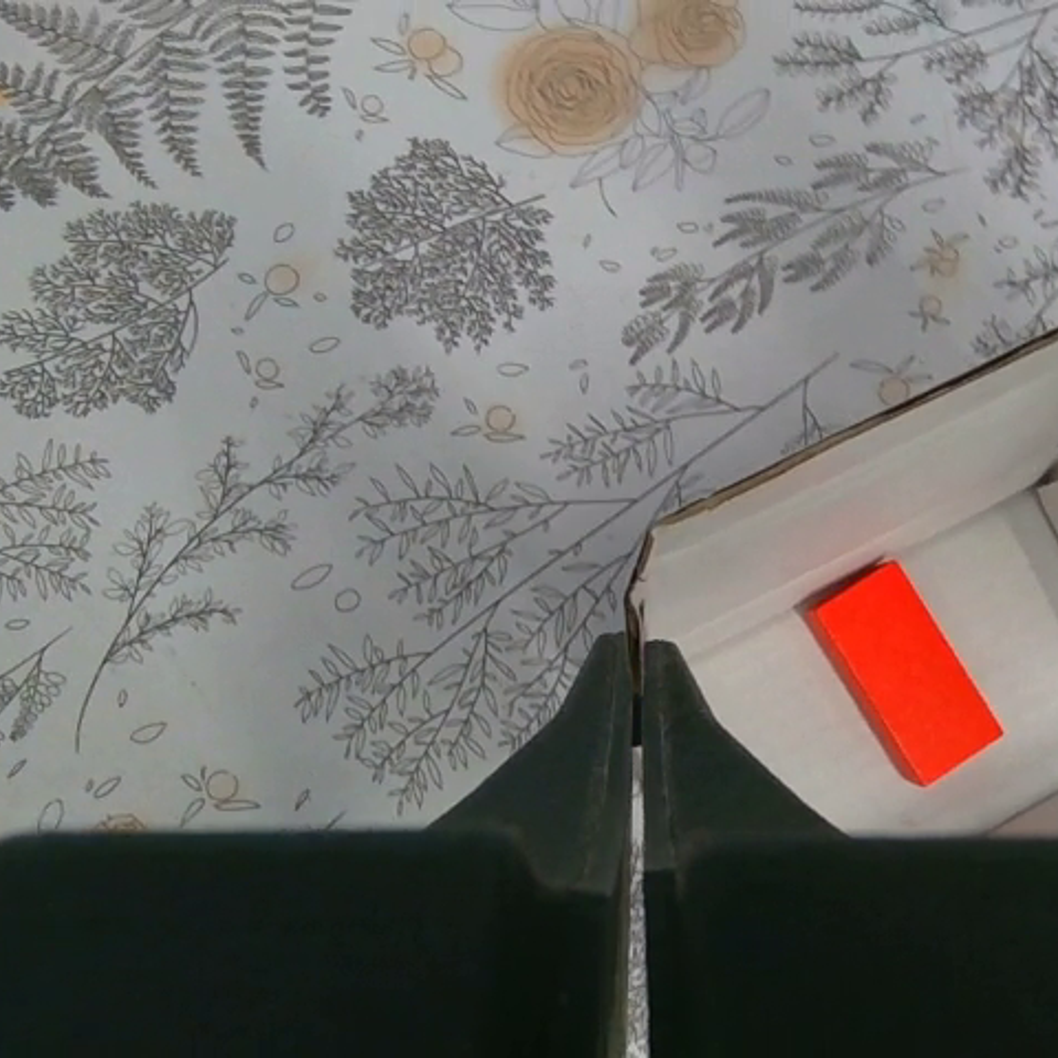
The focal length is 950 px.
The small red block at <871, 622> stays put; if you carried the box at <1054, 651> there, would you move it right or left across the image?
=> Left
Compared with 1 cm, is the small red block at <871, 622> wider?
=> Yes
